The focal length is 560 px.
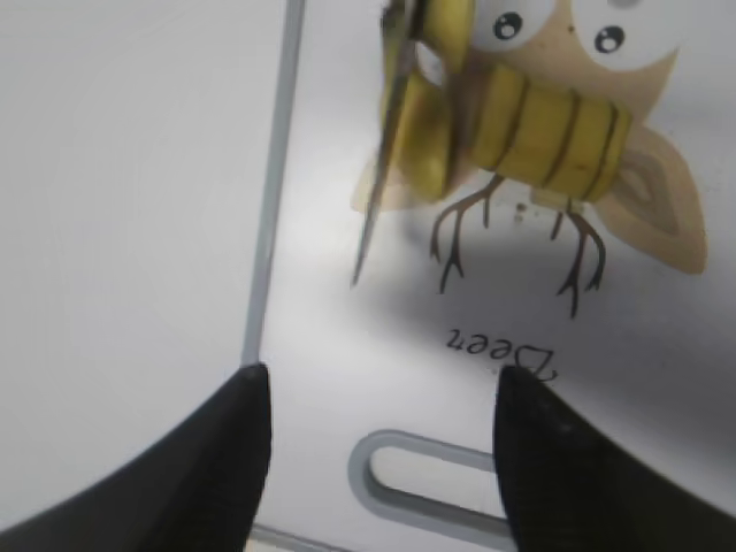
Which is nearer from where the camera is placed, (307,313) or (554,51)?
(554,51)

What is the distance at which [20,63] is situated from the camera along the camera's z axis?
24.5cm

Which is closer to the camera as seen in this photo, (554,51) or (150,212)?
(554,51)

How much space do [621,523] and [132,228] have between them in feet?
0.754

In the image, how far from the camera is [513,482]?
4.23 inches

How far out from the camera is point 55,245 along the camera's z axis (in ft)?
0.836

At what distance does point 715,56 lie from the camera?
7.98 inches

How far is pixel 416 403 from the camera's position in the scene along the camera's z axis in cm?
23.4

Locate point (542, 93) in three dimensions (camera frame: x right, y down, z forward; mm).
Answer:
(56, -54, 186)

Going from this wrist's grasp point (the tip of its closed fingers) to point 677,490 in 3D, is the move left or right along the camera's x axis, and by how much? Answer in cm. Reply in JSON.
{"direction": "right", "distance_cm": 3.8}

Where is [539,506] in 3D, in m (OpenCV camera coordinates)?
(0.028, 0.041, 0.094)

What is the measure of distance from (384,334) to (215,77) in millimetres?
126

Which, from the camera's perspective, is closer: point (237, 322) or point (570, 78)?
point (570, 78)

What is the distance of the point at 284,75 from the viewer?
0.222 meters

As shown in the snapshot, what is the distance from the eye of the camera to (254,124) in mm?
230

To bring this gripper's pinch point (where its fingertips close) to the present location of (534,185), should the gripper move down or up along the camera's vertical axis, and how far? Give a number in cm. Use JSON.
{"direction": "up", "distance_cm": 5.8}

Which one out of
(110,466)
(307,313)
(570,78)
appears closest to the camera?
(570,78)

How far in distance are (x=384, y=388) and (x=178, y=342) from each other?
0.094 meters

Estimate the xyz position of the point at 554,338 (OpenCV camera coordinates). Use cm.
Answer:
(7.2, 3.1, 22.3)

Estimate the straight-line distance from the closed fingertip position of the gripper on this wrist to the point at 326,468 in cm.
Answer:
13.8

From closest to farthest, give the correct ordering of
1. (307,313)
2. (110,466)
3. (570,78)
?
(570,78)
(307,313)
(110,466)

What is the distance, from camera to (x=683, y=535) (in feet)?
0.208

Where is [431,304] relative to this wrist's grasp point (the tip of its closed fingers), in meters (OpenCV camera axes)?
(0.022, -0.014, 0.108)

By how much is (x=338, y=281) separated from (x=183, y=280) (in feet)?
0.231

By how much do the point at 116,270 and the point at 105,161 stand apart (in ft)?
0.157

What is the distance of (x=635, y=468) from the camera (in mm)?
80

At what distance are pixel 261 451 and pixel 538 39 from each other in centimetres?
17.3
